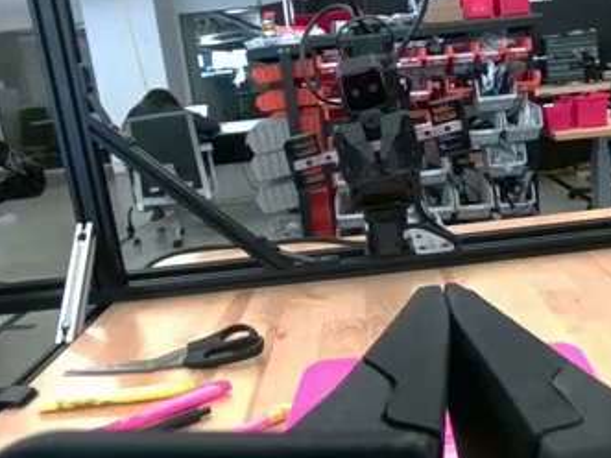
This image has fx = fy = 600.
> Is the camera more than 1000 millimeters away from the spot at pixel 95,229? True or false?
False.
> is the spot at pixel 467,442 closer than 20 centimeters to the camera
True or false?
True.
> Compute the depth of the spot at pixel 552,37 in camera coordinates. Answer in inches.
That's 133.3 inches.
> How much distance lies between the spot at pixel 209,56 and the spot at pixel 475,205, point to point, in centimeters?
Roughly 328.7 centimeters.
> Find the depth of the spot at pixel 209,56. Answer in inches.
That's 189.9 inches.
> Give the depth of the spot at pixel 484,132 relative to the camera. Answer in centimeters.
Somewhere near 205.1 centimeters.
